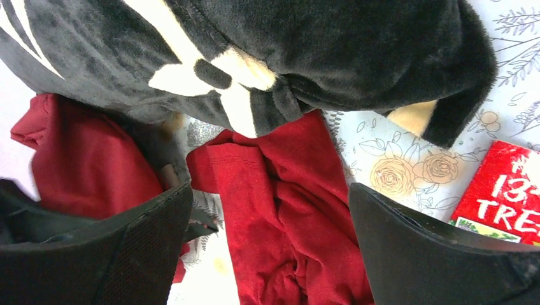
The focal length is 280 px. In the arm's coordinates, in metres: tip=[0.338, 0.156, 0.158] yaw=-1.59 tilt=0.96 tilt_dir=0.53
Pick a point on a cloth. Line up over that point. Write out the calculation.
Cloth: at (274, 175)
Spot straight below the gripper: (366, 160)
Gap right in the image ≈ -0.090 m
Gap up in the image ≈ -0.019 m
Image right, in the arm's axes = (cos(yaw), sin(yaw)) = (cos(-1.59), sin(-1.59)) = (-0.019, -1.000)
Image up, in the arm's axes = (-sin(yaw), cos(yaw)) = (1.000, -0.019)
Move = gap right × image right + gap up × image up = -0.090 × (-0.019, -1.000) + (-0.019) × (1.000, -0.019) = (-0.017, 0.090) m
Target = tip + move = (0.338, 0.156) + (-0.017, 0.090) = (0.321, 0.246) m
Distance to move = √((-0.017)² + 0.090²) = 0.092 m
Already lined up (within 0.02 m)? 0.092 ≥ 0.02, so no
